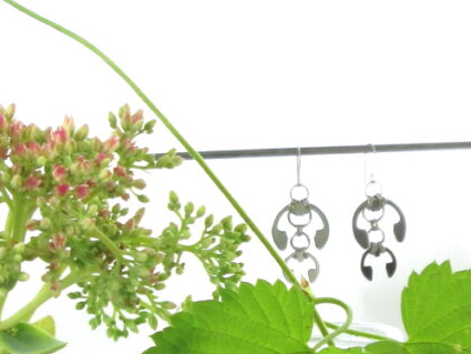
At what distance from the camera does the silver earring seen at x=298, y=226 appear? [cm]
Somewhere near 71.9 centimeters.
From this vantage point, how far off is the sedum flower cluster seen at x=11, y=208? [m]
Depth: 0.484 meters.
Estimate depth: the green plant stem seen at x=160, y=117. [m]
About 0.496 meters.
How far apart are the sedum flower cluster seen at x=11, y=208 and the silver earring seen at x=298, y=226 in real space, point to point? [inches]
They're about 9.9 inches apart.
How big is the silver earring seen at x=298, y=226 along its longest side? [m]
Best guess, 0.051 meters.
